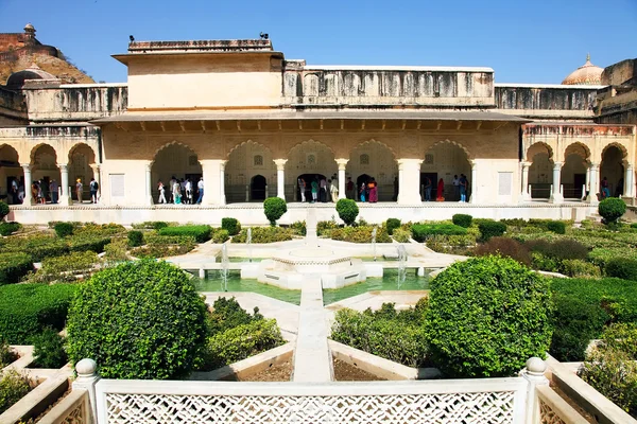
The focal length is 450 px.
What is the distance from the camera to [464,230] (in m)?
14.0

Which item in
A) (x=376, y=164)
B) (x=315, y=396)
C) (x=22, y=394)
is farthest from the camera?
(x=376, y=164)

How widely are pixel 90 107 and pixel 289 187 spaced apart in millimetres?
10603

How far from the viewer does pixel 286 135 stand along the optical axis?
1938 centimetres

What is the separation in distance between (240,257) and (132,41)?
43.1 ft

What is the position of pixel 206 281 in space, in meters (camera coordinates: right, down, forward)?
(-2.42, 1.50, 9.70)

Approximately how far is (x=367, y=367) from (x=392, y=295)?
3.16m

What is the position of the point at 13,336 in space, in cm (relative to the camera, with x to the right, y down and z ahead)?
(-375, 153, 552)

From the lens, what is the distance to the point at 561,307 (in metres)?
5.53

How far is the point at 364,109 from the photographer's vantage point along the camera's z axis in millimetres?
20188

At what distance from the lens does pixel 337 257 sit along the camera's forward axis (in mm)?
9656

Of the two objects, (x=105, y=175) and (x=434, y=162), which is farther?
(x=434, y=162)

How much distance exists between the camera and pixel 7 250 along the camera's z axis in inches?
441

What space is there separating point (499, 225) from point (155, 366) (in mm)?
11972

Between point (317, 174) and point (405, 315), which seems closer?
point (405, 315)

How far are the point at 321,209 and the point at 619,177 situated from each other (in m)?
17.3

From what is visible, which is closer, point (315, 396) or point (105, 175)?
point (315, 396)

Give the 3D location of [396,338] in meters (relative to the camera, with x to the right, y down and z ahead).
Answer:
(0.89, 1.45, 5.14)

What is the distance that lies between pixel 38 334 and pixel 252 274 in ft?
15.5

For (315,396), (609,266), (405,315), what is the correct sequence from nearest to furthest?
1. (315,396)
2. (405,315)
3. (609,266)

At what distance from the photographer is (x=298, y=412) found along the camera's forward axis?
3311 mm

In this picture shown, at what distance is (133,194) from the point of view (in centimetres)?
1933

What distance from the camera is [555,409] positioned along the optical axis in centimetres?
320
